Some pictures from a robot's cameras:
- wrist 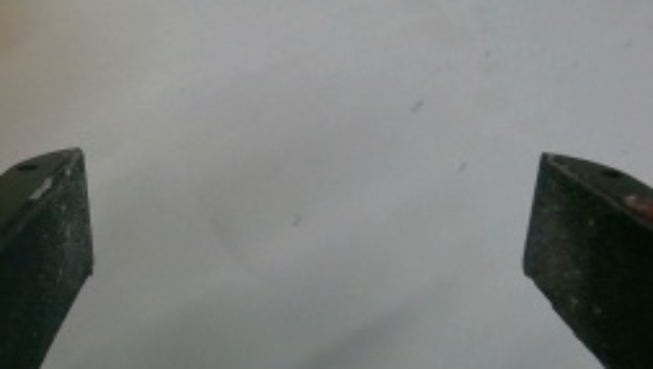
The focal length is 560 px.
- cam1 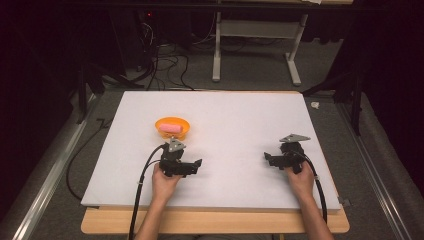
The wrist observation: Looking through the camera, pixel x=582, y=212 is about 9 centimeters away.
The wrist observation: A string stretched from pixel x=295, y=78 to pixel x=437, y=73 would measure 5 centimeters.
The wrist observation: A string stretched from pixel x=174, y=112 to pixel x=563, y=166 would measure 10 centimeters.
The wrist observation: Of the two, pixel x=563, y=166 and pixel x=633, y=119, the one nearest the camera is pixel x=563, y=166.
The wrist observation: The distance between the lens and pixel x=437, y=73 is 18 centimeters.
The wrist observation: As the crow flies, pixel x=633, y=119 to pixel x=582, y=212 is 12 centimeters.
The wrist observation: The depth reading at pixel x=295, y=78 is 17 centimeters.
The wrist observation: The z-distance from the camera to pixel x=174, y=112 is 15 centimeters.
